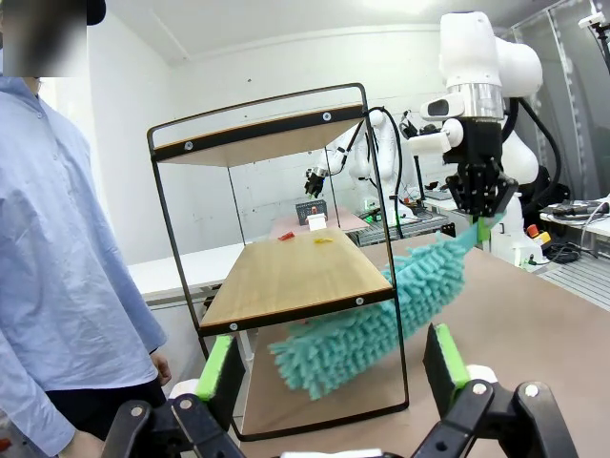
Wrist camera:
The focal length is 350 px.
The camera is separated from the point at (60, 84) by 4.6 feet.
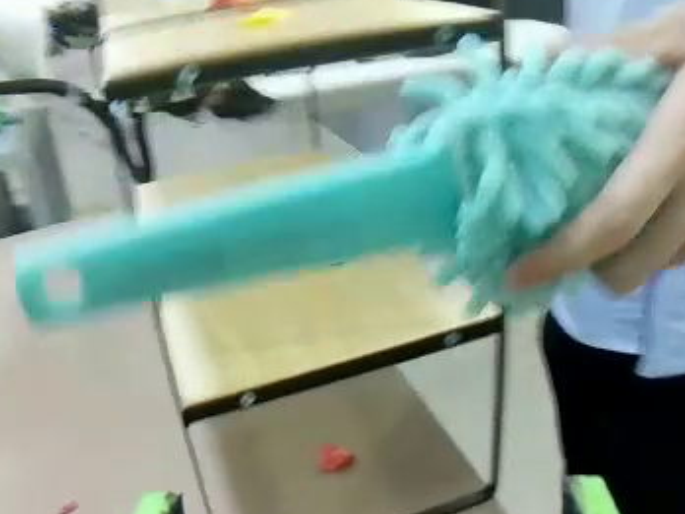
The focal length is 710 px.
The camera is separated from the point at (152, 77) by 1.0 feet.
